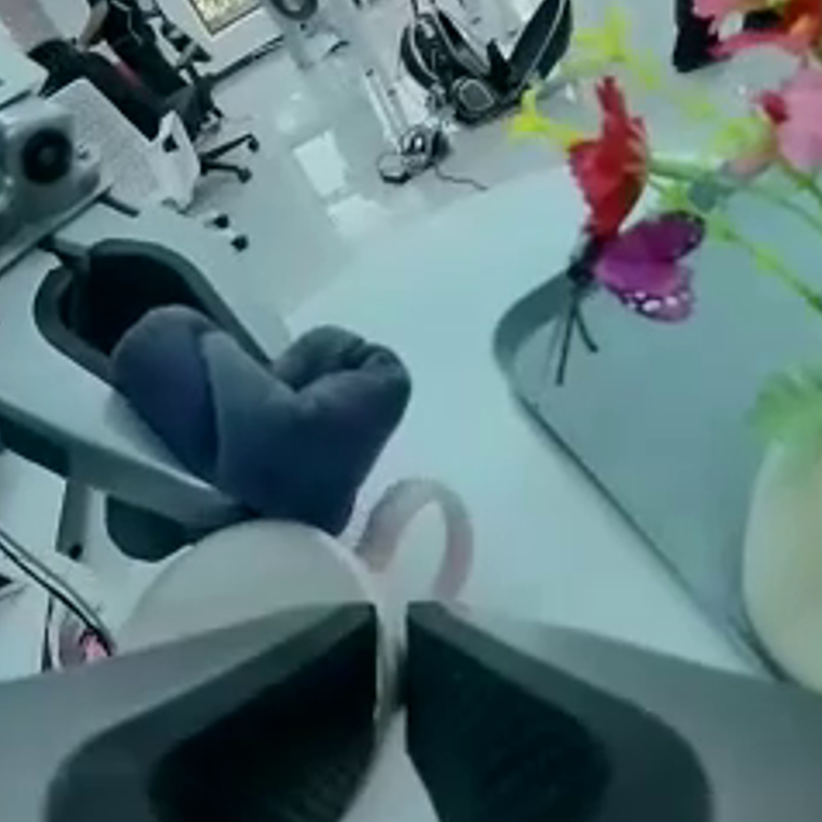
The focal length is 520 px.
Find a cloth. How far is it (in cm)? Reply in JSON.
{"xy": [288, 440], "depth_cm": 12.4}
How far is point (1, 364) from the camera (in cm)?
12.4
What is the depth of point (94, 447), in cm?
12.4
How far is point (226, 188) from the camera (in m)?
2.374
